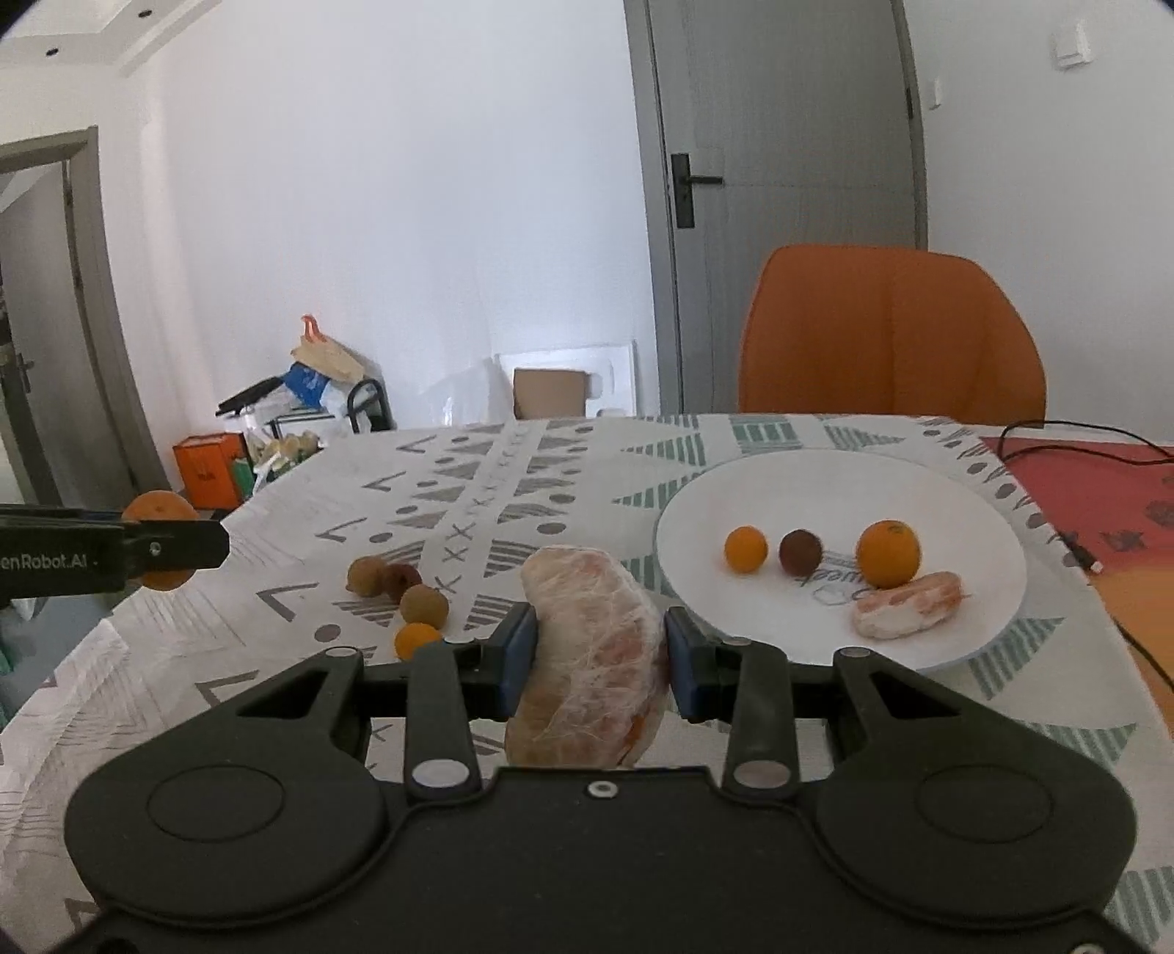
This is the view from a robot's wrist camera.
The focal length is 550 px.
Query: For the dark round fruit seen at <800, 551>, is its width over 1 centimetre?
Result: yep
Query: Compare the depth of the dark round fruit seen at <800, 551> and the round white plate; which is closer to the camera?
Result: the dark round fruit
